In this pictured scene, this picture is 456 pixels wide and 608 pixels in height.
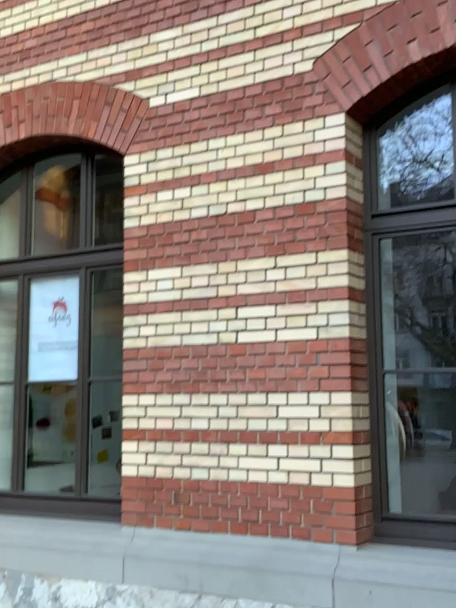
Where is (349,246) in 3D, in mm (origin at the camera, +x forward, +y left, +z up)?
(4541, -660, 312)

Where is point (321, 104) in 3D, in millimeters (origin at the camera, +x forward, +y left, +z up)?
(4716, -531, 1125)

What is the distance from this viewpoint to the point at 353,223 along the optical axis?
15.0 feet

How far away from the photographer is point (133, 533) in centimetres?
501

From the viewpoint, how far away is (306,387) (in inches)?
181

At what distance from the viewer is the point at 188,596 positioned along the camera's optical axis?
15.5ft

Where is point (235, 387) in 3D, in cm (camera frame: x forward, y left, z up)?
(484, -4, -48)

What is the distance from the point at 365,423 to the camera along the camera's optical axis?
4.45 metres

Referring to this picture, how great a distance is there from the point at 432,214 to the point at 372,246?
359mm

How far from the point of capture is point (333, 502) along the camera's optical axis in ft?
14.6

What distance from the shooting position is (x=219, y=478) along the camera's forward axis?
15.9 ft

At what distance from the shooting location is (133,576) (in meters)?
4.94

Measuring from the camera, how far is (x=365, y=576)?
166 inches

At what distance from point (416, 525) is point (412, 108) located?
228cm
